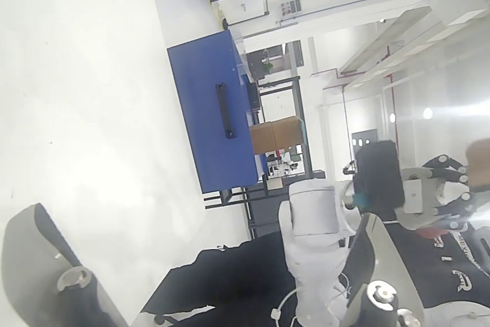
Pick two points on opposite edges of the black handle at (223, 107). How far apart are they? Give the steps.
Actual span ≈ 13.9 cm
Opposite edges: (219, 83), (230, 138)
Apparent span = √((230 - 219)² + (138 - 83)²) = 56 px
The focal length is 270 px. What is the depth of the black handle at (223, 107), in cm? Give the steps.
Distance = focal length × actual span / apparent span = 270 × 13.9 / 56 = 67.0 cm
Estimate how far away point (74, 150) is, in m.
0.29
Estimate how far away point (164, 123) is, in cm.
56.0
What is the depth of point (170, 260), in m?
0.48
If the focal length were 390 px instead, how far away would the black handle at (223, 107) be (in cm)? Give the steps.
Distance = focal length × actual span / apparent span = 390 × 13.9 / 56 = 96.8 cm
